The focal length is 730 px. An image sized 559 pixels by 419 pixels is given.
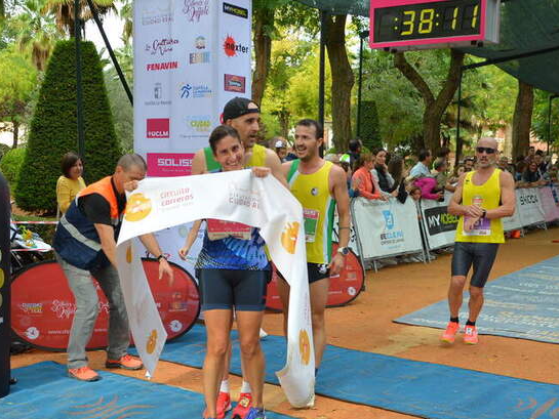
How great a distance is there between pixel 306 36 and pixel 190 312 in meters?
37.4

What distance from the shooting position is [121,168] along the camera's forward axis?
5.61m

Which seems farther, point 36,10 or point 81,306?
point 36,10

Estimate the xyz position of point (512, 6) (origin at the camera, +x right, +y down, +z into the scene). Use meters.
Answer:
(4.65, -4.04, 14.94)

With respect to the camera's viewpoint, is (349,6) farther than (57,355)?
Yes

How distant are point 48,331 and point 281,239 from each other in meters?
3.19

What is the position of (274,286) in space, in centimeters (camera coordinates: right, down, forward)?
(-6, 93, 873)

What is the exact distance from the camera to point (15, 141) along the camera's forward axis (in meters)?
40.0

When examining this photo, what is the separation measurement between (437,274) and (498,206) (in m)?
5.26

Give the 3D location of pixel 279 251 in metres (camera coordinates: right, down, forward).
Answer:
(0.00, 0.27, 4.69)

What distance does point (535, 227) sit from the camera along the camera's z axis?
20612 mm

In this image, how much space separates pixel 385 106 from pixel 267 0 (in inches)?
996

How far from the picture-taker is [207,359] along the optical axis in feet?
15.1

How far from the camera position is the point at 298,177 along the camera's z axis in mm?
5819

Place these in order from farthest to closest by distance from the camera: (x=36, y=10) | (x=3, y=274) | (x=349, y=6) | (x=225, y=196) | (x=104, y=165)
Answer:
(x=36, y=10), (x=104, y=165), (x=349, y=6), (x=3, y=274), (x=225, y=196)

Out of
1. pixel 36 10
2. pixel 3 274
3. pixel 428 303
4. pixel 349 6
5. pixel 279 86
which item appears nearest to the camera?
pixel 3 274

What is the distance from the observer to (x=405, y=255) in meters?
13.7

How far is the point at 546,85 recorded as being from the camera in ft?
75.9

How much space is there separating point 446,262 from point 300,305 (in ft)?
31.3

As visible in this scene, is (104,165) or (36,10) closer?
(104,165)

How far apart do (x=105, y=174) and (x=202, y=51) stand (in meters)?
11.0

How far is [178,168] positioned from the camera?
29.0 ft

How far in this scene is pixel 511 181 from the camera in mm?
7311
